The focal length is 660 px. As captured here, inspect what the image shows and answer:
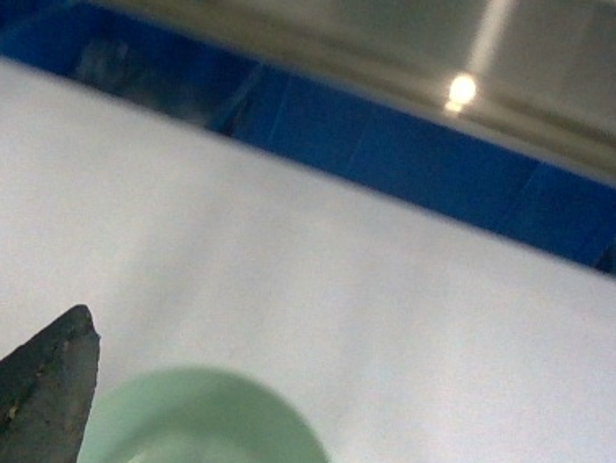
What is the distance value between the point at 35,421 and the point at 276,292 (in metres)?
0.297

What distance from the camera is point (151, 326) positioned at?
1.131 feet

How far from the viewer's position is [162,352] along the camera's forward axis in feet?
1.104

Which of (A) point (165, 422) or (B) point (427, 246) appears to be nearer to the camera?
(A) point (165, 422)

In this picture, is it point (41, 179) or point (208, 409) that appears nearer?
point (208, 409)

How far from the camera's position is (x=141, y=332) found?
0.341 m

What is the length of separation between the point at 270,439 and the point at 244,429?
0.044 ft

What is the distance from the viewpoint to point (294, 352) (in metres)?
0.355

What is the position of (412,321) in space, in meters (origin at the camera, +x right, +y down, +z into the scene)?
(0.061, 0.052, 0.386)

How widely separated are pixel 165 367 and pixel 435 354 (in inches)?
5.87

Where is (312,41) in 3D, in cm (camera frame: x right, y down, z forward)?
(0.3, -11.2, 37.9)

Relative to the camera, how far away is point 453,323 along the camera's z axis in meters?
0.392

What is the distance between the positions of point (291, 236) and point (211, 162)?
3.00 inches

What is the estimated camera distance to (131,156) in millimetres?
418

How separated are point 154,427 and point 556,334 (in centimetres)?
24.4

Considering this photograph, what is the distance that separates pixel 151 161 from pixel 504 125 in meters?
0.219

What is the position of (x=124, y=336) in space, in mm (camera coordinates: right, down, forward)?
(-93, 53, 338)

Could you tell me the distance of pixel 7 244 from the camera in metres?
0.359

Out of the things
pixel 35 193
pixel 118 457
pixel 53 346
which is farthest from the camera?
pixel 35 193

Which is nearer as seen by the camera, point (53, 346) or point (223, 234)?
point (53, 346)

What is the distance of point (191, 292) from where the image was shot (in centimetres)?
36.4

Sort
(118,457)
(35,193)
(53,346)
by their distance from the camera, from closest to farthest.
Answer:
(53,346)
(118,457)
(35,193)

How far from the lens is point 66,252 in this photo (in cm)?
36.4
